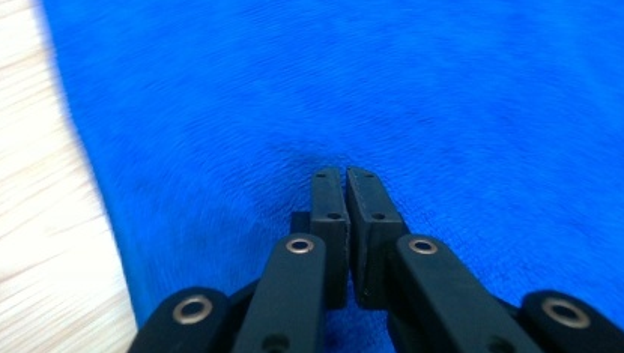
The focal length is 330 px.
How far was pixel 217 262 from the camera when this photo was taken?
4.39 inches

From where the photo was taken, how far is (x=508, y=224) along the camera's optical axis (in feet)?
0.458

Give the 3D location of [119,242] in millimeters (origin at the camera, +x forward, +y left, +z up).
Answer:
(113, 67, -23)

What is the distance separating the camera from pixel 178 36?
6.02 inches

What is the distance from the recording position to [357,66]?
159 mm

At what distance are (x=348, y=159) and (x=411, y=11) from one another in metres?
0.095

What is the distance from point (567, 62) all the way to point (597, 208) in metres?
0.076

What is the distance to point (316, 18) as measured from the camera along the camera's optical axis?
6.56 inches

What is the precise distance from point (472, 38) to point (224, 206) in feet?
0.491

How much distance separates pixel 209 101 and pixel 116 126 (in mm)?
38

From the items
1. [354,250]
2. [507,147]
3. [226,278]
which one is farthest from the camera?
[507,147]

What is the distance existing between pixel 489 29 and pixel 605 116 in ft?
0.233

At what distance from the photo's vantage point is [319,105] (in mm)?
148

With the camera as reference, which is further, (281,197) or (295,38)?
(295,38)

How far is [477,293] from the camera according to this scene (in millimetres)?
58

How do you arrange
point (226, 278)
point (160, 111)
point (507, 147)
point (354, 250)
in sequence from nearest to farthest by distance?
point (354, 250)
point (226, 278)
point (160, 111)
point (507, 147)

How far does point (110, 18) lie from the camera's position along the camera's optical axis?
0.156 m

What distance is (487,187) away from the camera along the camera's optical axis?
0.146 m

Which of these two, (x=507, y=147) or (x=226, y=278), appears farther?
(x=507, y=147)

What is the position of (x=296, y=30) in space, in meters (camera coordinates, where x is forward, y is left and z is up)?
(0.162, 0.008, 0.073)

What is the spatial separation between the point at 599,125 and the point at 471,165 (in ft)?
0.238

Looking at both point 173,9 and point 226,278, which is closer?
point 226,278

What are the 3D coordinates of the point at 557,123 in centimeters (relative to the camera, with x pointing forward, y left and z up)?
(16.0, -12.1, 2.6)
